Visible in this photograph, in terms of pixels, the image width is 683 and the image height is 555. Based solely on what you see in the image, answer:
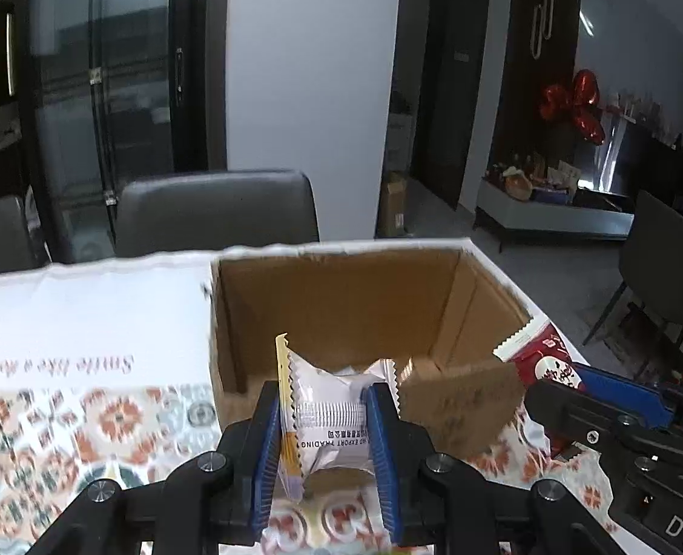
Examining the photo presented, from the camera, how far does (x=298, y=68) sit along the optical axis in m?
1.13

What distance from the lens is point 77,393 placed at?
0.33m

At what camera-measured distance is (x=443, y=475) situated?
7.5cm

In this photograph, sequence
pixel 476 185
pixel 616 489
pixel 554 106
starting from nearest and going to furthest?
pixel 616 489 < pixel 554 106 < pixel 476 185

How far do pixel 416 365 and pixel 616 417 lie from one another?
31.6cm

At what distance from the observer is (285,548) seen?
9.15 inches

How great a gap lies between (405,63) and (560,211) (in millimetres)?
2100

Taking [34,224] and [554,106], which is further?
[554,106]

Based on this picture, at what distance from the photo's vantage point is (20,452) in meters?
0.24

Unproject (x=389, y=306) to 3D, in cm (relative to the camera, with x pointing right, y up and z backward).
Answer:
(4.6, -2.8, -36.0)

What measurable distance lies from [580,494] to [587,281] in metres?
2.32

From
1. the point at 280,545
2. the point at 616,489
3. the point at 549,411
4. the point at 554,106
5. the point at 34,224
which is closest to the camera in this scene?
the point at 616,489

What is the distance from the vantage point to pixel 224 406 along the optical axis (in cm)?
18.0

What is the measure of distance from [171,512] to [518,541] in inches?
3.01

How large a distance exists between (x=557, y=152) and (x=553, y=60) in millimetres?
694

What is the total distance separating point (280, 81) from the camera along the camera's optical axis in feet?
3.73

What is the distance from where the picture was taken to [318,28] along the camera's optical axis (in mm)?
1061

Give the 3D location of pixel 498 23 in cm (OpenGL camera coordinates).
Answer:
(107.7, 172.8, -193.0)

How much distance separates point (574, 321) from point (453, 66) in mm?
2209

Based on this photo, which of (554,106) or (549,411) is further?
(554,106)

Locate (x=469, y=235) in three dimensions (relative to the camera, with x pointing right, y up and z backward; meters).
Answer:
(0.883, 0.292, -2.455)

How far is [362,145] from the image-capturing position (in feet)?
4.41

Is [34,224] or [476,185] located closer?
[34,224]
